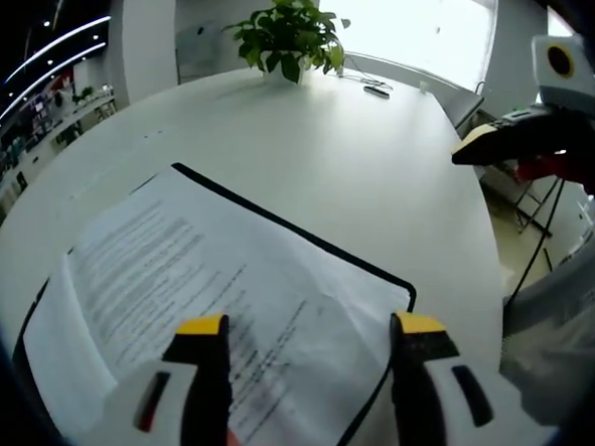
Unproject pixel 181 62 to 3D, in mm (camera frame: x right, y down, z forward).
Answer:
(-1840, -2442, 2205)

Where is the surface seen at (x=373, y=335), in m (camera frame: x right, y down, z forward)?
(0.047, 0.072, 0.115)

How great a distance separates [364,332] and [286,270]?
2.71 inches

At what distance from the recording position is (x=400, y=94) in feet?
2.525

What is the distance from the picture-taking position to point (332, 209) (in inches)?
8.15

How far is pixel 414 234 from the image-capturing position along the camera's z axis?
0.190 meters

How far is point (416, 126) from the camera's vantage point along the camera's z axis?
0.434 metres

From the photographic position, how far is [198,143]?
0.968 ft

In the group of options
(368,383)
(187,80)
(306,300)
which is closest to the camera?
(368,383)

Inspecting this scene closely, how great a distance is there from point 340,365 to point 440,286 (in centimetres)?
11.5

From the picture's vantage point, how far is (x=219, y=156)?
267 millimetres

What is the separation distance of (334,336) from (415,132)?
1.521 feet

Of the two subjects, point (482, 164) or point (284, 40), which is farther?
point (284, 40)

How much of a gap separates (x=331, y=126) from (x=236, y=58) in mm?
2670

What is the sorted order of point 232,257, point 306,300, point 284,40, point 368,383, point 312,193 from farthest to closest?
point 284,40
point 312,193
point 232,257
point 306,300
point 368,383

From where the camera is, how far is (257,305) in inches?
5.10

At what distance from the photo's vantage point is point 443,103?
146.0 centimetres

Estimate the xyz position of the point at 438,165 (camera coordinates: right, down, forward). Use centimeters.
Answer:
(24.3, -10.0, 30.0)

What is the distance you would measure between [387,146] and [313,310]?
304 millimetres

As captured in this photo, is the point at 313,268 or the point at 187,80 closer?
the point at 313,268

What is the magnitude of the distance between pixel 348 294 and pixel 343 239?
59mm

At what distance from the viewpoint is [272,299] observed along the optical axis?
0.436 feet

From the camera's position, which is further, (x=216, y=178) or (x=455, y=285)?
(x=216, y=178)
